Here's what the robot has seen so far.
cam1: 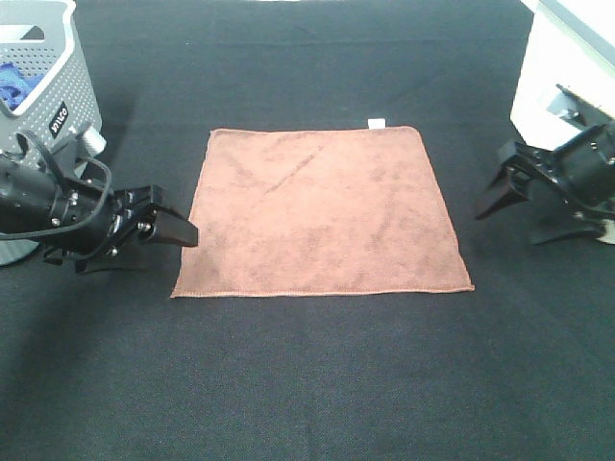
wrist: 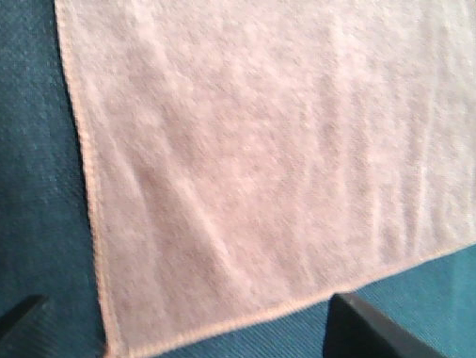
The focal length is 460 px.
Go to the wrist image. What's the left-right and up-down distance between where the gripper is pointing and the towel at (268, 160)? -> 1.5 in to the right, 0.6 in up
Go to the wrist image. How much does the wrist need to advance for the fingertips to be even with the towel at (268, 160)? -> About 4.1 in
